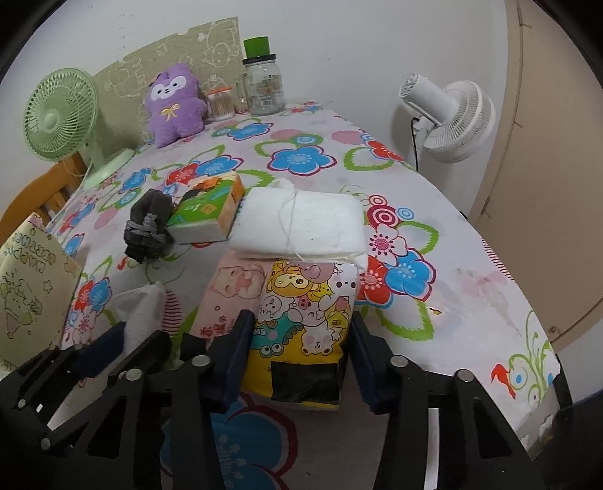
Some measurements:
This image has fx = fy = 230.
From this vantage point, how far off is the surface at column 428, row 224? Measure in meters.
About 0.174 m from the camera.

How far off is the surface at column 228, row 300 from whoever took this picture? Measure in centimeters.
I'd estimate 13.4 cm.

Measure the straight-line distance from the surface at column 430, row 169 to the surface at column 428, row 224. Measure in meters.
Just about 0.834 m.

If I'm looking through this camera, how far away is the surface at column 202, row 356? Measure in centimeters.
7.6 cm or so.

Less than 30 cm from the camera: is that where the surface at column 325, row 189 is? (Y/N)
Y.

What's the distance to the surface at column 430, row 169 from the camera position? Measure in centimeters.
It's about 80.1 cm away.

